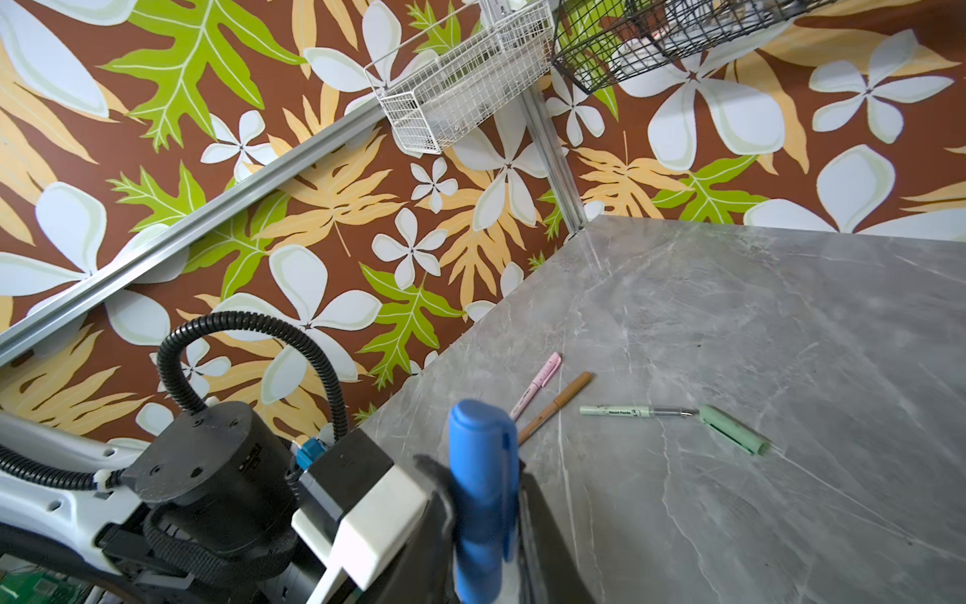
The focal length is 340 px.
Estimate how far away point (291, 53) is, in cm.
51.8
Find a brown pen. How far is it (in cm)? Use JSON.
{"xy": [575, 386], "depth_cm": 44.6}
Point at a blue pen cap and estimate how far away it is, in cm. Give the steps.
Location: (484, 458)
Edges: (454, 502), (517, 500)
Size in pixels = sqrt((517 - 454)^2 + (502 - 500)^2) = 63 px
True size: about 1.5 cm
Depth = focal length * true size / size in pixels = 340 * 1.5 / 63 = 8.1 cm
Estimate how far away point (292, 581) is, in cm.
19.3
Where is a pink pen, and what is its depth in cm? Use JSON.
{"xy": [555, 359], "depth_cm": 50.0}
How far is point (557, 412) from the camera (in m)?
0.442
